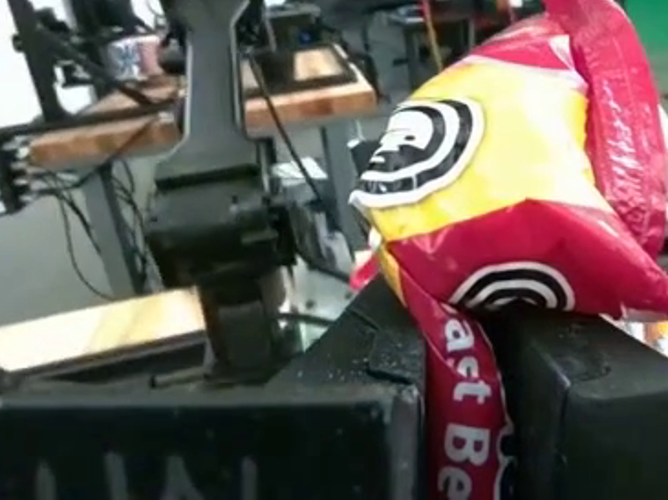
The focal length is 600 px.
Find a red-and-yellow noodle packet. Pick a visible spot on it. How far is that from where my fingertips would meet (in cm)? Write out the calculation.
Where the fingertips would meet: pixel (464, 272), depth ~ 10.9 cm
Red-and-yellow noodle packet: pixel (518, 189), depth ~ 7.8 cm
Ahead = object depth - fingertip depth = 7.8 - 10.9 = -3.1 cm
Right of the fingertips ~ 0.4 cm
Down from the fingertips ~ -1.6 cm
Straight-line distance = sqrt(ahead**2 + right**2 + down**2) = sqrt((-3.1)**2 + 0.4**2 + (-1.6)**2) = 3.5 cm
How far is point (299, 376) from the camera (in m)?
0.06
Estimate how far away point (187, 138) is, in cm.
38.8
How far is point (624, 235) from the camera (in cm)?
7.7
